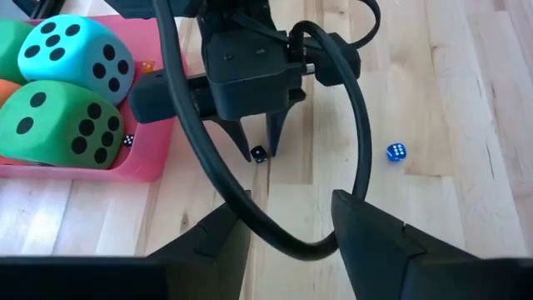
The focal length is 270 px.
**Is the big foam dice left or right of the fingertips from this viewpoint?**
Left.

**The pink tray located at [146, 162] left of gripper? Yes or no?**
Yes.

